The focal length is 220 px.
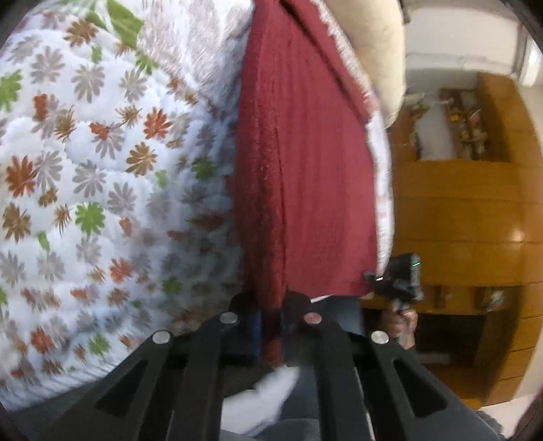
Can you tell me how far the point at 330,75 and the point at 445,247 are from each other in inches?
74.07

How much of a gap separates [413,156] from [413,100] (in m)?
0.787

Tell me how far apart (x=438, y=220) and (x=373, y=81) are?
1389mm

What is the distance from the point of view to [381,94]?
83.4cm

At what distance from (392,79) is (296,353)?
3.625 feet

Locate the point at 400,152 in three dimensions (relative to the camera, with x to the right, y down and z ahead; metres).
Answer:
(1.246, -0.667, 1.752)

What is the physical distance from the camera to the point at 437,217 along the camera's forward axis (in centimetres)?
150.3

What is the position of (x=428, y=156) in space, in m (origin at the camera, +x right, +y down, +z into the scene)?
(1.903, -0.790, 2.033)

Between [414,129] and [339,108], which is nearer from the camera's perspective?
[339,108]

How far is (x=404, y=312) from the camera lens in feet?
1.335

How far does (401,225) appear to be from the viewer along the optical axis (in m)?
1.691

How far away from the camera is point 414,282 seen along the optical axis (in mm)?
394

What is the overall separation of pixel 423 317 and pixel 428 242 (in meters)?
1.144

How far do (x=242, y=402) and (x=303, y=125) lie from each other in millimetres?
338

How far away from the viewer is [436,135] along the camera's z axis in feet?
6.500

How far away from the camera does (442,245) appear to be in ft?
4.736

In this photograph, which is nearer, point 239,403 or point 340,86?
point 239,403

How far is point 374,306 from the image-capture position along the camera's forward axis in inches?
86.35

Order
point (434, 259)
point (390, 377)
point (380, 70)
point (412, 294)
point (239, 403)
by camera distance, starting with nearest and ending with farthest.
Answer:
point (390, 377), point (239, 403), point (412, 294), point (380, 70), point (434, 259)

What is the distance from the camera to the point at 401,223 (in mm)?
1699

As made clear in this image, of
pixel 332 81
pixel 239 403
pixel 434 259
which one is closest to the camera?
pixel 239 403

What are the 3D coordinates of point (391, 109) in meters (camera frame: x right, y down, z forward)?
(0.647, -0.608, 0.932)

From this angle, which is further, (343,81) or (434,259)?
(434,259)
